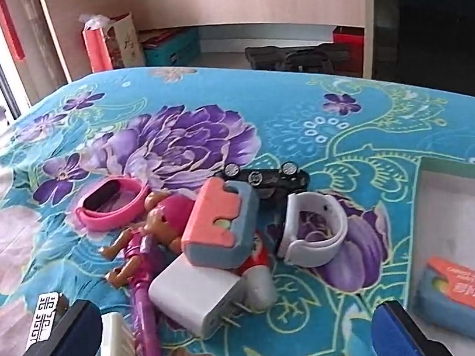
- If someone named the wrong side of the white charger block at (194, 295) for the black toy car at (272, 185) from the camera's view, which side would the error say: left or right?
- Left.
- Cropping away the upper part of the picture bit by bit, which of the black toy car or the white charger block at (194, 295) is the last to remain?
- The white charger block.
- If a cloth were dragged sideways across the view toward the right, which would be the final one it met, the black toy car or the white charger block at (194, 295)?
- The black toy car.
